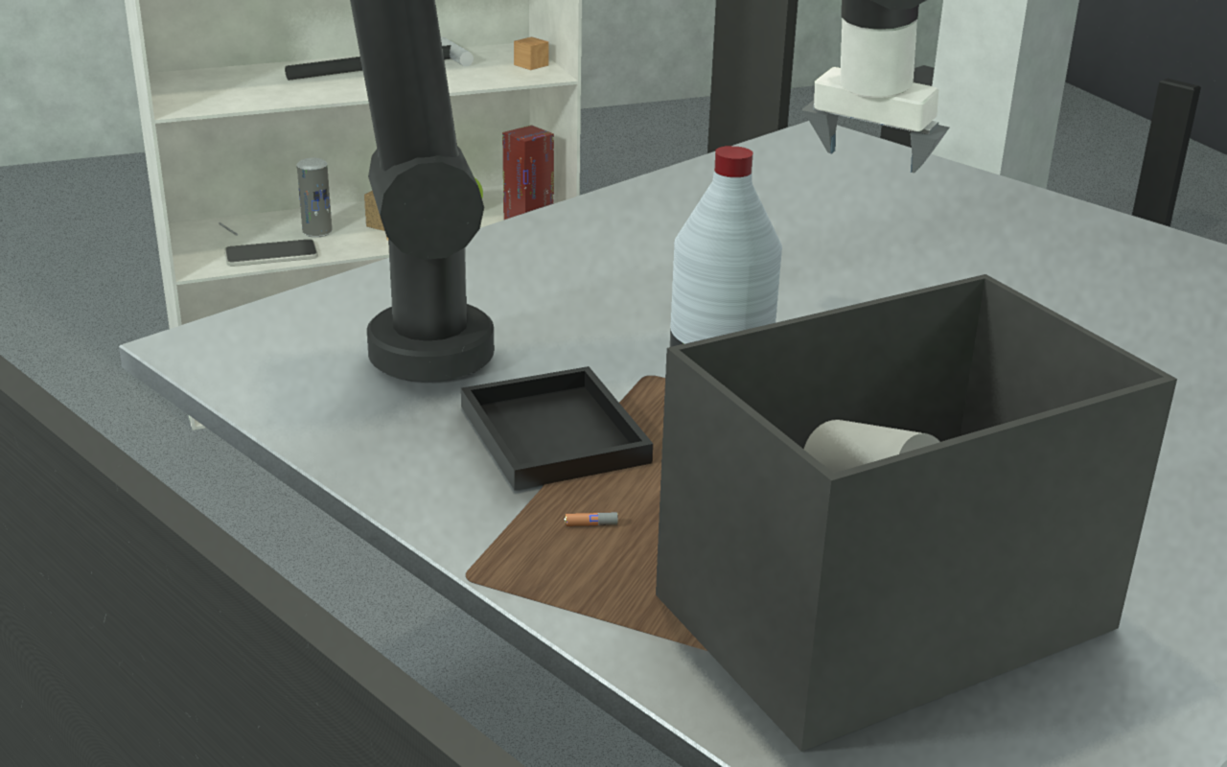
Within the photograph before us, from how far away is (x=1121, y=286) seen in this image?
1.700m

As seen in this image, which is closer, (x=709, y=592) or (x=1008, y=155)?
(x=709, y=592)

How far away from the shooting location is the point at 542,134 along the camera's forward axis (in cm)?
258.7

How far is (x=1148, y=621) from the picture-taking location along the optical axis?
1.136 metres

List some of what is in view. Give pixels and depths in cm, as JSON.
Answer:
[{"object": "battery", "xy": [591, 519], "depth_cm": 122.8}]

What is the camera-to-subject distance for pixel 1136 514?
1.070m

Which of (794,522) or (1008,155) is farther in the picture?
(1008,155)

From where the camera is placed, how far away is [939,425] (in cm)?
121.9

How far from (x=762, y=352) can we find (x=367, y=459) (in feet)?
1.382

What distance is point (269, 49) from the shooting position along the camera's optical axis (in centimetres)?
256.8

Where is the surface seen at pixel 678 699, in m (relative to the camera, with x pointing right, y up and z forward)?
(0.047, -0.227, 1.043)

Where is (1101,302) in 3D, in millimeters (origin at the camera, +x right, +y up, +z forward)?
(559, 93, 1659)

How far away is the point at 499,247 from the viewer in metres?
1.758

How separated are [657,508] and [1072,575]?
0.359 metres

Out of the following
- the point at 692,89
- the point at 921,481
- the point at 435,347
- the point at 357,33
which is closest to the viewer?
the point at 921,481

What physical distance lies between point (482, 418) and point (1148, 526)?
0.599 m

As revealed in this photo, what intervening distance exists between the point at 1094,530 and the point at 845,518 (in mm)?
246

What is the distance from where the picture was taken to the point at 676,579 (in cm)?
111.2
